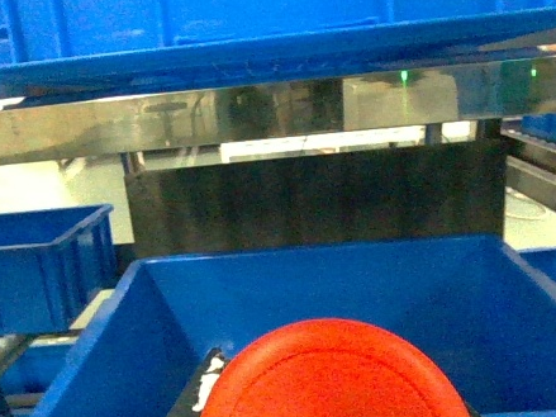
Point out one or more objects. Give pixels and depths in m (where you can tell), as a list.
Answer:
- dark flat back panel [317,199]: 0.629 m
- shiny steel shelf rail [226,119]

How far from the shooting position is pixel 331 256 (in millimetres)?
626

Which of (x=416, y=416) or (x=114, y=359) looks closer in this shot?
(x=416, y=416)

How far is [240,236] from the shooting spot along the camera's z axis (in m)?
0.64

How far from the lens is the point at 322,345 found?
69 mm

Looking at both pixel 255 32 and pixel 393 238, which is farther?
pixel 393 238

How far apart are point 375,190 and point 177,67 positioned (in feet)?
1.19

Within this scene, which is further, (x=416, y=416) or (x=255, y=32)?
(x=255, y=32)

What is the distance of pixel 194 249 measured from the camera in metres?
0.64

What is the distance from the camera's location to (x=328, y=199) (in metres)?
0.63

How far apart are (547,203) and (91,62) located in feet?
2.50

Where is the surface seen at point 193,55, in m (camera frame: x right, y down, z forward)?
(-0.050, -0.089, 0.306)

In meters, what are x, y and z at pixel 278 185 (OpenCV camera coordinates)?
(-0.001, -0.026, 0.625)

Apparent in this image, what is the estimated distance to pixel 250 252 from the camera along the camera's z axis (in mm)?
629

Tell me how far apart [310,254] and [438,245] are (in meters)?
0.15

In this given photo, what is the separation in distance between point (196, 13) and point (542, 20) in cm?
20.6

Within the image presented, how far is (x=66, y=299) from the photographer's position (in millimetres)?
867

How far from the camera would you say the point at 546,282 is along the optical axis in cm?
52.3
